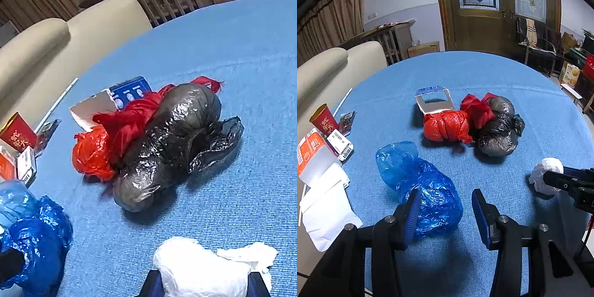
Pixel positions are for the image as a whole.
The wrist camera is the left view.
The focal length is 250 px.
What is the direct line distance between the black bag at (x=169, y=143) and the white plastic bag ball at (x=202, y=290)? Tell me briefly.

They're about 10.6 cm apart.

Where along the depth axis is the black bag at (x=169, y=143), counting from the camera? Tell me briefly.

It's roughly 17.9 cm from the lens.

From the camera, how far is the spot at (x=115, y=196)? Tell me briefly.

About 18.8 cm from the camera.

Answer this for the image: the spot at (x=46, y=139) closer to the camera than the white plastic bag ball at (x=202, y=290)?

No.

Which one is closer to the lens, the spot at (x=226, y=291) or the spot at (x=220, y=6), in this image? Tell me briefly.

The closer one is the spot at (x=226, y=291).

